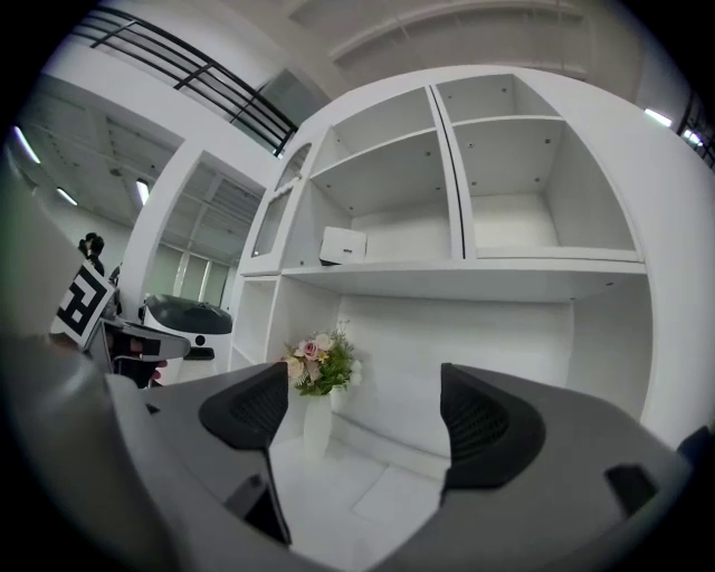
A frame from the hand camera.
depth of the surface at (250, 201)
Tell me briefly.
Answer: Estimated at 208.4cm.
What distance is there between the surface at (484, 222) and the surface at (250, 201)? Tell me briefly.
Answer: Around 280.6cm.
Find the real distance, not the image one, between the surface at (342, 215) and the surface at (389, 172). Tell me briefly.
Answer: 25.4cm
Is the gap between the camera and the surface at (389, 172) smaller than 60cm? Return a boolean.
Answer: true
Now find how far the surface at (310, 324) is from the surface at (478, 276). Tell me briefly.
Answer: About 44.8cm, straight-line.
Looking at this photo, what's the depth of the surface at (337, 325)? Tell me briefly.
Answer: It's roughly 58.7cm from the lens.
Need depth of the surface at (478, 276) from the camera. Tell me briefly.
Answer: The camera is 20.7cm from the surface at (478, 276).
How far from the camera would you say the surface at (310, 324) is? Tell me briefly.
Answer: Approximately 49.3cm.
